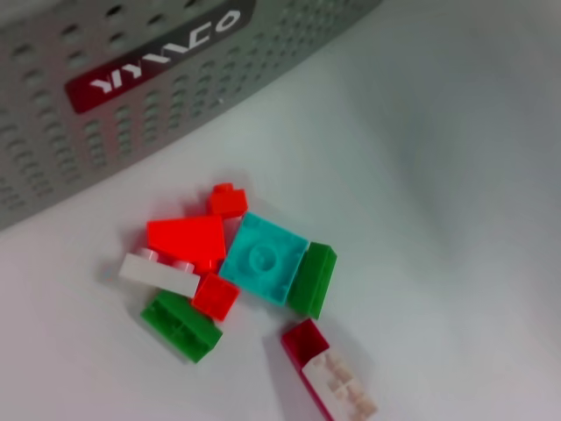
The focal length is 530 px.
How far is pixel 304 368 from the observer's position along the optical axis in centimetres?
22.6

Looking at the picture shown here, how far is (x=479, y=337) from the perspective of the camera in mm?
262

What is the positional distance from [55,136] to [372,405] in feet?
0.529

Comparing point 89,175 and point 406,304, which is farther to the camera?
point 406,304

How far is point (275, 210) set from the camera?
0.248 metres

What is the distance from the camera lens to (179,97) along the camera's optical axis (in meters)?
0.180

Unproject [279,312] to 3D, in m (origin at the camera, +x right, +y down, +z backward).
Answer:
(0.002, 0.044, -0.239)

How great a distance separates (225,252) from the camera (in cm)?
23.6

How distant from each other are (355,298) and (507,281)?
0.273 ft

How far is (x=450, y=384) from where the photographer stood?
253mm

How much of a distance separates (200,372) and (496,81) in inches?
8.60

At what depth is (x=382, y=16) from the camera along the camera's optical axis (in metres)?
0.283

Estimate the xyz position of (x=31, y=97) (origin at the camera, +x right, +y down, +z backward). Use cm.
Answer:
(-5.6, -2.7, -12.4)

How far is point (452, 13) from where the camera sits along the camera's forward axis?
0.297m

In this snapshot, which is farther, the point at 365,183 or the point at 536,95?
the point at 536,95

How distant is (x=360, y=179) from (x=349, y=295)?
0.057 metres

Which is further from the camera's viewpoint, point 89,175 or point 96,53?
point 89,175

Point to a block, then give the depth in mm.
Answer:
(329, 381), 223 mm
